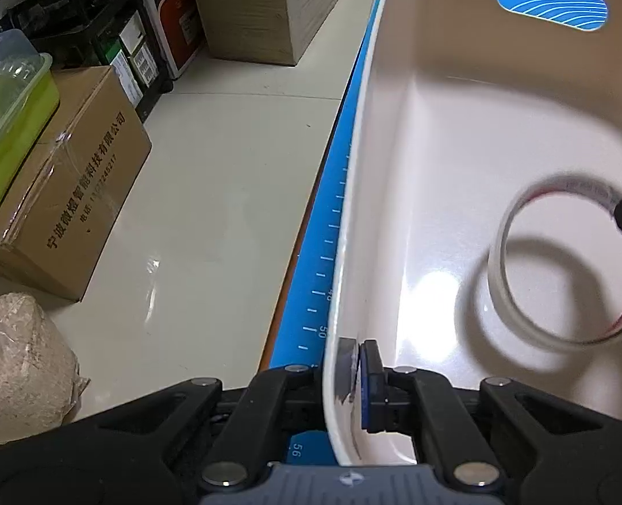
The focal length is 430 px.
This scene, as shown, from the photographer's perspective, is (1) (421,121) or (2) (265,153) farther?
(2) (265,153)

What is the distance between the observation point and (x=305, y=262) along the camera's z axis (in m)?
0.22

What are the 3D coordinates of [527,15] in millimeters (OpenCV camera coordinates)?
(142, -160, 229)

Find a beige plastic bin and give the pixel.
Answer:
[379,101]

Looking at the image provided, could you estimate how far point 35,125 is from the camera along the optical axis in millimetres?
611

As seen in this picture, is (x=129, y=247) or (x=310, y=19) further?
(x=310, y=19)

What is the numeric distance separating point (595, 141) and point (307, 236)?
0.21 metres

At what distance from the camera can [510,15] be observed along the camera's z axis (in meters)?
0.23

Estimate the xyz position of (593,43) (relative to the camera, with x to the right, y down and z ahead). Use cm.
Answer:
(19.2, -14.7, 22.4)

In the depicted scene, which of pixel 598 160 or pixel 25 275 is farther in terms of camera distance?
pixel 25 275

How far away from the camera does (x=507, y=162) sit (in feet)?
0.80

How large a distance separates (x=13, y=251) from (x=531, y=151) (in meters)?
0.69

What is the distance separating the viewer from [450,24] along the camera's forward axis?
0.811 feet

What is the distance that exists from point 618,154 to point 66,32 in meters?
0.88

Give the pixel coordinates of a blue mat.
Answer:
[321, 239]

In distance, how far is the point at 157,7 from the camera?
81.6 cm

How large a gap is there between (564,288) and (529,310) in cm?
2.6

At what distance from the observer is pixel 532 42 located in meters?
0.24

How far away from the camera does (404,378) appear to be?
9.8cm
